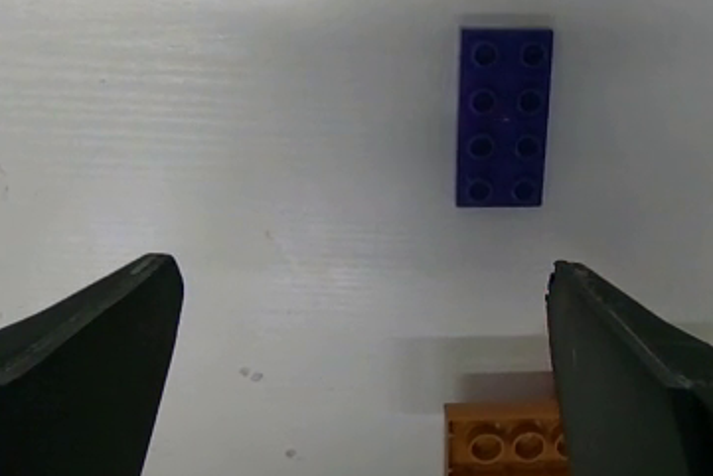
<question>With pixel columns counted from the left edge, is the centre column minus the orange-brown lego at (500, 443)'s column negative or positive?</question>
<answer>Negative</answer>
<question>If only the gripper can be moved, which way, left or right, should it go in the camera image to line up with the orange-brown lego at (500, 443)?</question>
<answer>Right</answer>
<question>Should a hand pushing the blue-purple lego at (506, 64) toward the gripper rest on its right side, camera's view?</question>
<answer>Yes</answer>
